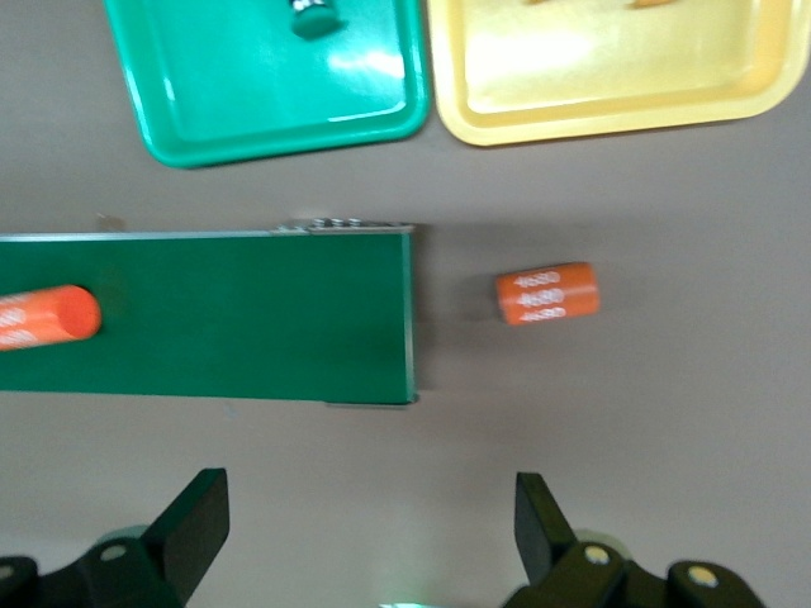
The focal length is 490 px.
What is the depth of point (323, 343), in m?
0.419
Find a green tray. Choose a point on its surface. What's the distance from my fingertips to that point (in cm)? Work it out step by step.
Where the fingertips would meet: at (376, 484), depth ~ 16.4 cm
Green tray: at (226, 88), depth ~ 42.5 cm
Forward = object depth - fingertip depth = 42.5 - 16.4 = 26.1 cm
Right of the fingertips ~ -14.9 cm
Down from the fingertips ~ -25.0 cm
Distance = sqrt(forward**2 + right**2 + down**2) = sqrt(26.1**2 + (-14.9)**2 + (-25.0)**2) = 39.1 cm
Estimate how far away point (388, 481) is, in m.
0.544
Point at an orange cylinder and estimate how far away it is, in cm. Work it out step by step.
Location: (63, 313)
Edges: (44, 290), (52, 343)
Size in the image = sqrt((52 - 44)**2 + (343 - 290)**2) = 54 px
True size ~ 4.4 cm
Depth = focal length * true size / size in the image = 490 * 4.4 / 54 = 39.9 cm
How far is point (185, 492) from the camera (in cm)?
13.2
